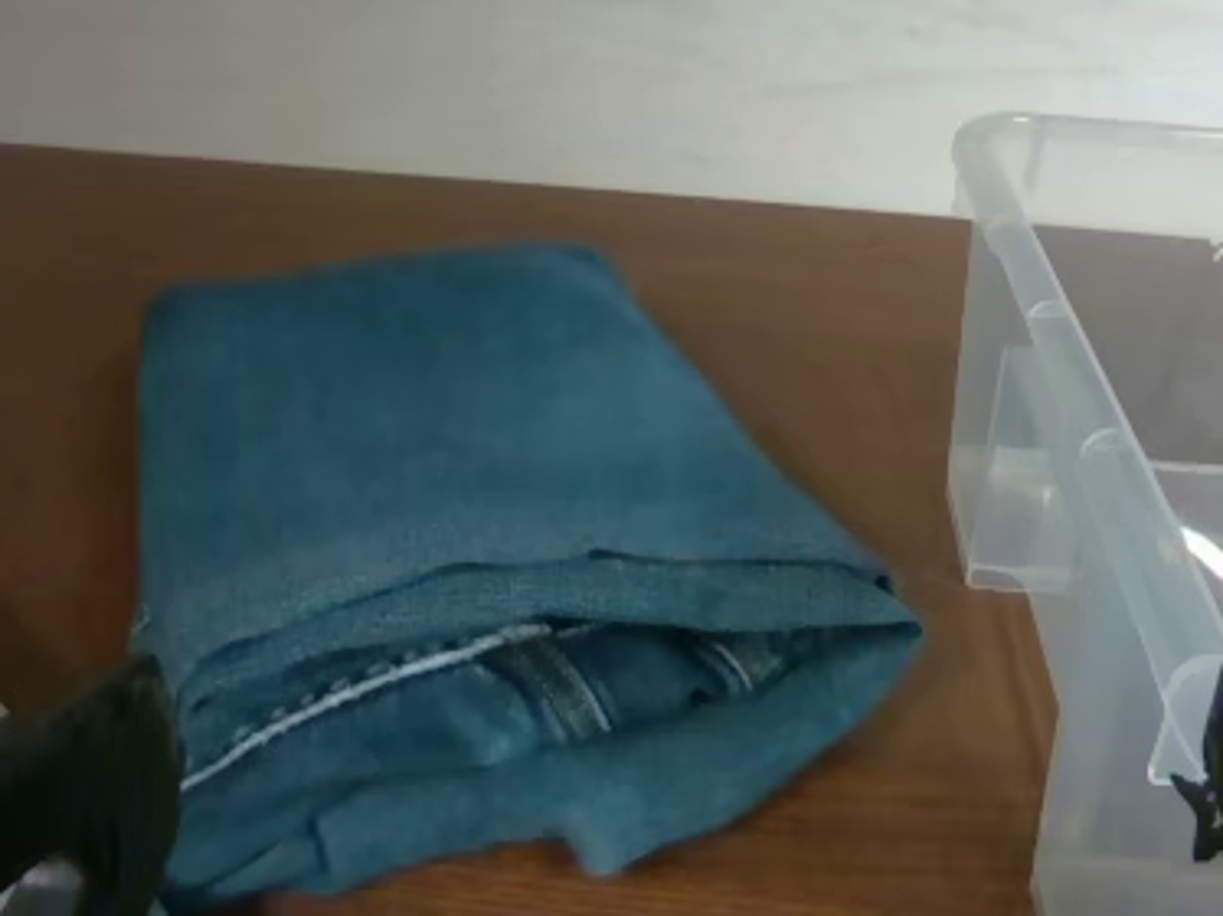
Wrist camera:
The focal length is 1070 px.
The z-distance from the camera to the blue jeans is 10.4 inches.
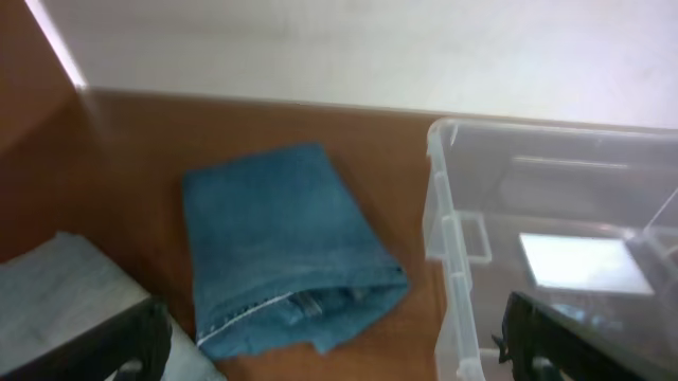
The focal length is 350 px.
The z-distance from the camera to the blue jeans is 12.2 inches.
